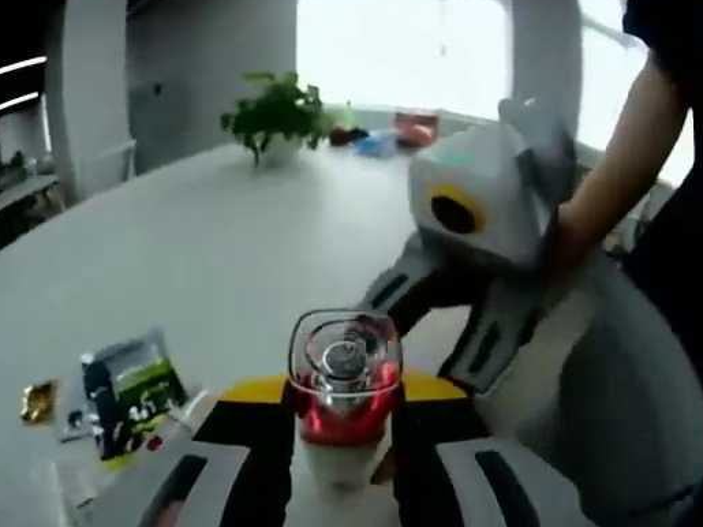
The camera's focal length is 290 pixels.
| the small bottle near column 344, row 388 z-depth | 9 cm |
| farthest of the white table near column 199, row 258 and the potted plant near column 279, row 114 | the potted plant |
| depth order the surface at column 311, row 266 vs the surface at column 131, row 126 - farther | the surface at column 131, row 126 |
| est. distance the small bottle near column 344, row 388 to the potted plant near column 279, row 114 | 91 cm |
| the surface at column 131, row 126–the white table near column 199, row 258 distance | 372 cm |
